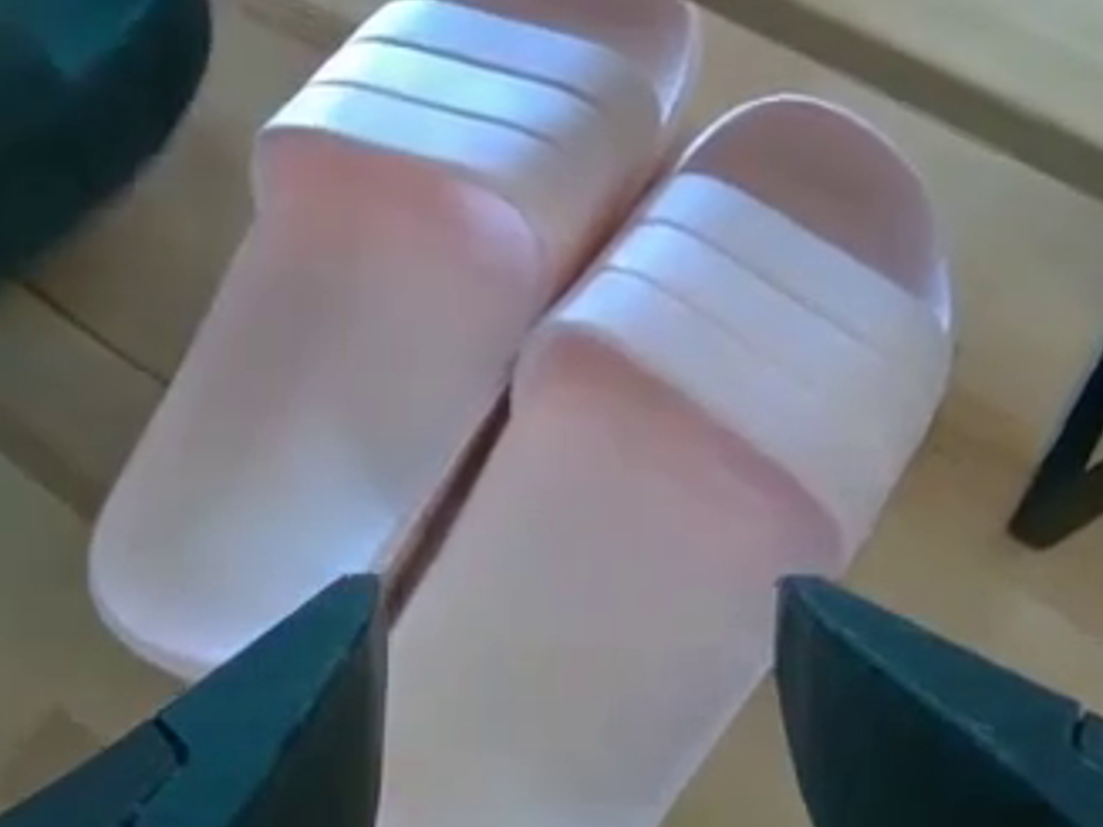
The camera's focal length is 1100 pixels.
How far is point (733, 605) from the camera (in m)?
0.27
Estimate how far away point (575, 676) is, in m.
0.27
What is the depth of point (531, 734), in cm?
26.4
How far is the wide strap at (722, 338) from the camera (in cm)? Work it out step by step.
Actual size ≈ 9.1 cm
Opposite edges: (594, 272), (920, 442)
Apparent size = √((920 − 594)² + (442 − 272)²) = 368 px
Depth = focal length × actual size / apparent size = 1100 × 9.1 / 368 = 27.2 cm
